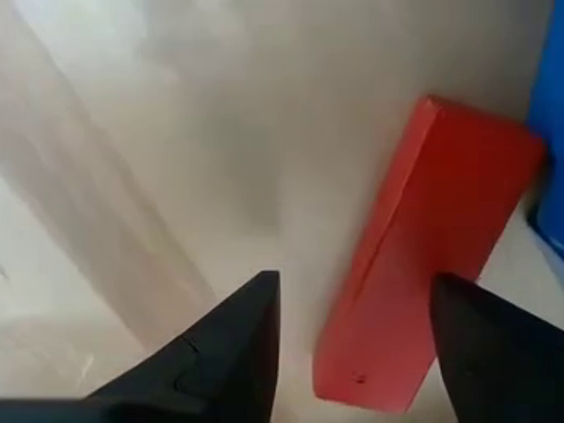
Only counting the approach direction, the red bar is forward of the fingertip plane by 0.5 centimetres.
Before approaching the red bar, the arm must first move 1.6 centimetres right and 1.0 centimetres up.
